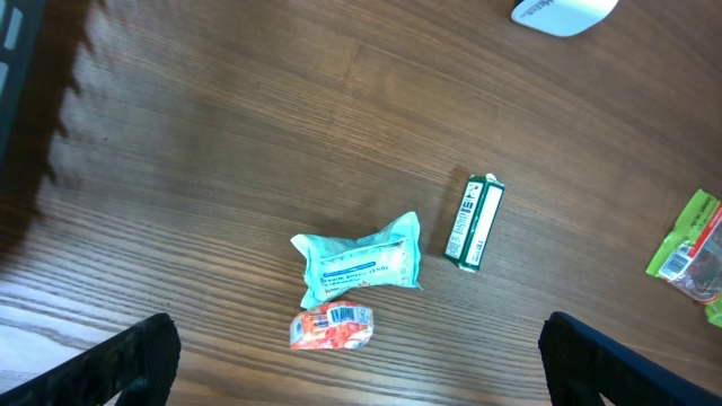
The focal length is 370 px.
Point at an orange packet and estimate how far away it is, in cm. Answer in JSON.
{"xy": [334, 326], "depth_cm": 33.0}
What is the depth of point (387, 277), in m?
0.345
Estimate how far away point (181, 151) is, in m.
0.321
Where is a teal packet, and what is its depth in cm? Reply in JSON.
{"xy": [375, 259], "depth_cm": 33.6}
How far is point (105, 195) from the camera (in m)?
0.309
